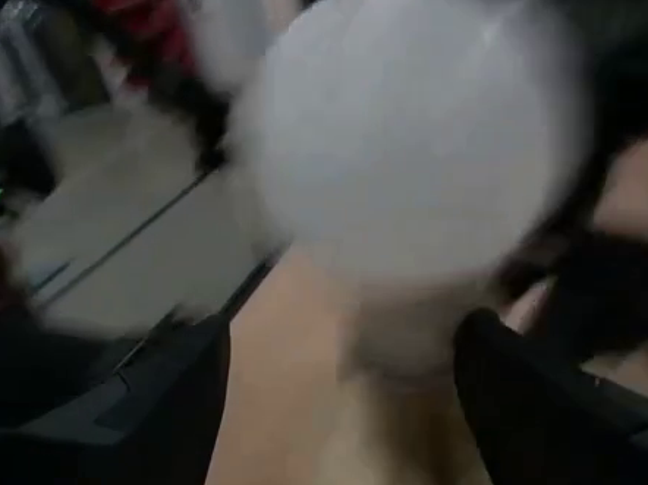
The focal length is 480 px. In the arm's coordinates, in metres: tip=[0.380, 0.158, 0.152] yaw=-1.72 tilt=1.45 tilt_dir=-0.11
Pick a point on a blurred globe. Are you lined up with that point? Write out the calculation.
Blurred globe: pixel (421, 132)
Spot straight below the gripper: (338, 332)
Gap right in the image ≈ 0.025 m
Gap up in the image ≈ -0.003 m
Image right, in the arm's axes = (cos(yaw), sin(yaw)) = (cos(-1.72), sin(-1.72)) = (-0.149, -0.989)
Image up, in the arm's axes = (-sin(yaw), cos(yaw)) = (0.989, -0.149)
Move = gap right * image right + gap up * image up = 0.025 * (-0.149, -0.989) + (-0.003) * (0.989, -0.149) = (-0.007, -0.024) m
Goal = tip + move = (0.380, 0.158) + (-0.007, -0.024) = (0.373, 0.134) m
Length of the move = sqrt((-0.007)^2 + (-0.024)^2) = 0.025 m
Lined up (within 0.02 m)? 0.025 >= 0.02, so no
